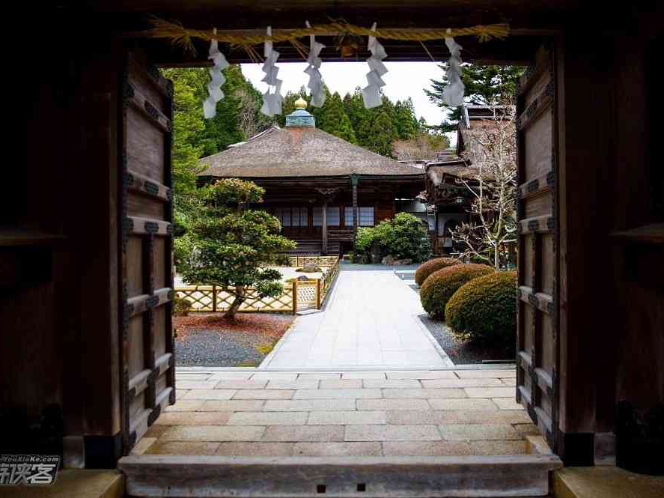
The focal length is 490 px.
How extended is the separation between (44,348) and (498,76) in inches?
1086

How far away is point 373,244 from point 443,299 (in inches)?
531

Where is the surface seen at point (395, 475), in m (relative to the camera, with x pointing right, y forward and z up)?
(0.40, 3.07, -1.43)

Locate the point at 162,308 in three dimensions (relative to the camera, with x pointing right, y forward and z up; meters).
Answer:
(-1.43, 4.15, -0.50)

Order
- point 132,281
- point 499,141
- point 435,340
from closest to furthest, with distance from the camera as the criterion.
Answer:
1. point 132,281
2. point 435,340
3. point 499,141

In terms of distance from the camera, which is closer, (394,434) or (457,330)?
(394,434)

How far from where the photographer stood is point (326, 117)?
4177 cm

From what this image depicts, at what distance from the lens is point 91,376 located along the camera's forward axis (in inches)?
122

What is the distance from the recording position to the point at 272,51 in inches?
119

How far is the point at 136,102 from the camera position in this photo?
3.40 meters

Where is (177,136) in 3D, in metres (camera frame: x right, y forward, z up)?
(-6.24, 19.70, 4.53)

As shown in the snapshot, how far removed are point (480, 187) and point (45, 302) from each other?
1118 centimetres

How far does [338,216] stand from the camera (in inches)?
988

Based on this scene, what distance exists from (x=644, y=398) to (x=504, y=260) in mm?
11391

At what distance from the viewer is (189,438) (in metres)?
3.57

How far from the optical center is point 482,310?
21.4 feet

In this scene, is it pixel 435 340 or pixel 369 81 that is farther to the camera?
pixel 435 340

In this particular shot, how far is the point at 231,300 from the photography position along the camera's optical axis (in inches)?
467

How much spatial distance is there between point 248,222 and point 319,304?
9.20 feet

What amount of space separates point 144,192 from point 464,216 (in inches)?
887

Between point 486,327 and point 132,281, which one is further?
point 486,327

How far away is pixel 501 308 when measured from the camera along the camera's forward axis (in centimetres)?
645

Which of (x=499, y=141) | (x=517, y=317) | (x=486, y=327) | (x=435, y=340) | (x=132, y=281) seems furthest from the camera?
(x=499, y=141)
